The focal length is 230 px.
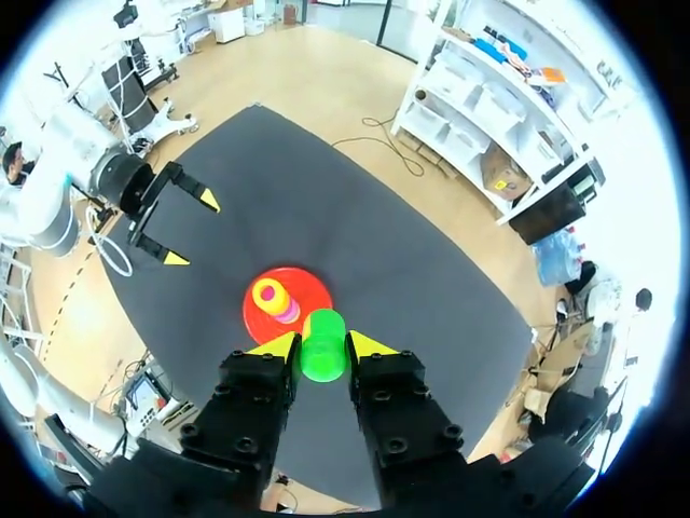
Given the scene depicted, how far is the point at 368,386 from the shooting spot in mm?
72

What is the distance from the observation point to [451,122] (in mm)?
1178

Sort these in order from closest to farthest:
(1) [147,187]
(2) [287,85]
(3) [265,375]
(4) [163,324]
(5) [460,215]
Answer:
(3) [265,375]
(1) [147,187]
(4) [163,324]
(5) [460,215]
(2) [287,85]

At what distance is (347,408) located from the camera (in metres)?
0.38

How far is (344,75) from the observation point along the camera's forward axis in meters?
1.84

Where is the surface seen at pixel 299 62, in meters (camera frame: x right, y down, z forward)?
(-0.357, -2.129, 1.886)

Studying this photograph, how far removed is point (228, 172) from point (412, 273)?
501 mm

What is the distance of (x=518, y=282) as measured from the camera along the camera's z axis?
4.253 ft

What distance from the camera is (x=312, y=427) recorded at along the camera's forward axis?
35.7 cm

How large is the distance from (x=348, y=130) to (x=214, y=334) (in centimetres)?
163.8

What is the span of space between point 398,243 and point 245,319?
1.166 feet

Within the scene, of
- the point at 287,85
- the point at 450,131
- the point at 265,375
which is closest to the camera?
the point at 265,375

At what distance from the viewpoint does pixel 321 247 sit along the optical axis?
1.548 ft

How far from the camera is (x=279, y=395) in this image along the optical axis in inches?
2.59

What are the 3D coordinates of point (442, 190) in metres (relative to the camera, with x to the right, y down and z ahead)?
(0.797, -0.437, 1.454)

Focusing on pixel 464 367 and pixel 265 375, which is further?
pixel 464 367

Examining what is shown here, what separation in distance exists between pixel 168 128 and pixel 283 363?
2248mm

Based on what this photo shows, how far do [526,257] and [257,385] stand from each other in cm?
207.4

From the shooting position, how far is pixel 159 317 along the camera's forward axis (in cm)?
38.6

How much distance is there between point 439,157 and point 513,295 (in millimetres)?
1182

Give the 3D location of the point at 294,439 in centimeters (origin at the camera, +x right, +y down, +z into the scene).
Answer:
(-7.4, 38.5, 34.4)

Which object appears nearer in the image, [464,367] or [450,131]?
[464,367]

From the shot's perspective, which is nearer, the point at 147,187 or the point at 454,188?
the point at 147,187
